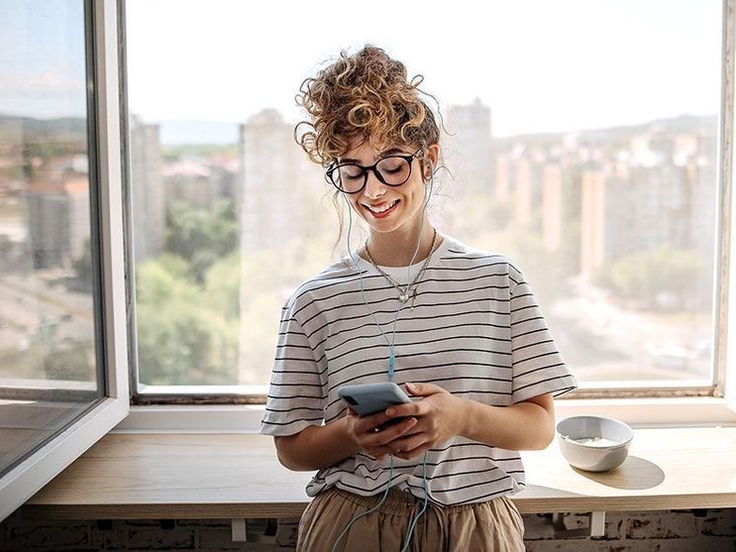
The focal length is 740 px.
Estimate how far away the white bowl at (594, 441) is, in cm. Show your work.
Edges: (556, 438), (633, 438)
Actual size ≈ 17.9 cm
Apparent size = 633 - 556 = 77 px
Distance from the camera = focal length · actual size / apparent size = 740 · 17.9 / 77 = 172.0 cm
